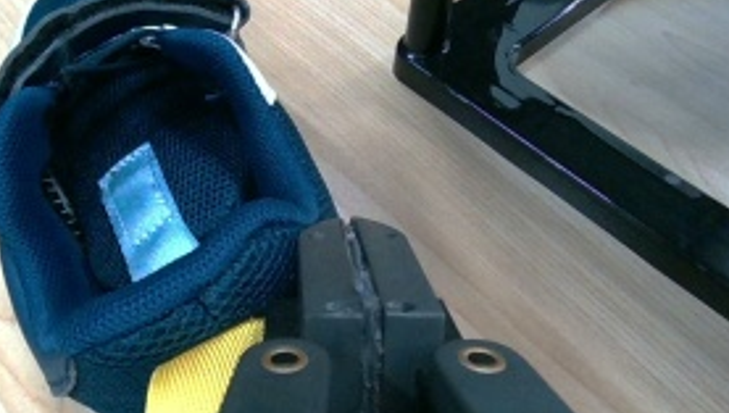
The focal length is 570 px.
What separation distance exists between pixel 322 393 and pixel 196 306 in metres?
0.05

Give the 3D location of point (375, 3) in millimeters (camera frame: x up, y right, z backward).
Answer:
(98, 4, -284)

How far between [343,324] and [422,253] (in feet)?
0.43

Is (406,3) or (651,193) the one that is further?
(406,3)

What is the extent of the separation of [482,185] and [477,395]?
16.5 cm

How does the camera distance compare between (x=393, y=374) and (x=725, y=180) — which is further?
(x=725, y=180)

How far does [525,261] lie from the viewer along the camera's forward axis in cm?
20.7

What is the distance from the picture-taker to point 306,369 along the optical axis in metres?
0.07

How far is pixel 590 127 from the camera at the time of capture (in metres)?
0.23

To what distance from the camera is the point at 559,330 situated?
7.59 inches

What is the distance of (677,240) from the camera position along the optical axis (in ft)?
0.66

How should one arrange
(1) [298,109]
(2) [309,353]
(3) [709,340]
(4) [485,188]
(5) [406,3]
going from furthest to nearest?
(5) [406,3]
(1) [298,109]
(4) [485,188]
(3) [709,340]
(2) [309,353]

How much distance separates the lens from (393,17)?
279 mm

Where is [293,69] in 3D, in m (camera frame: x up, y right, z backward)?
(0.061, -0.032, -0.258)

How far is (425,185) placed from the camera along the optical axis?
0.734ft

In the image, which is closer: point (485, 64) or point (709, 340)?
point (709, 340)

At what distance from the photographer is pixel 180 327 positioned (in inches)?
4.14

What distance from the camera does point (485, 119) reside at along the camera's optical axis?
23.0cm

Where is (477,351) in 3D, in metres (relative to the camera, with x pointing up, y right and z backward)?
(-0.019, 0.014, -0.075)

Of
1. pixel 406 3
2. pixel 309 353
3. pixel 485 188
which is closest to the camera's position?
pixel 309 353

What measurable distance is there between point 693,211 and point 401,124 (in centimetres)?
10.8

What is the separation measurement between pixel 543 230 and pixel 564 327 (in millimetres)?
37
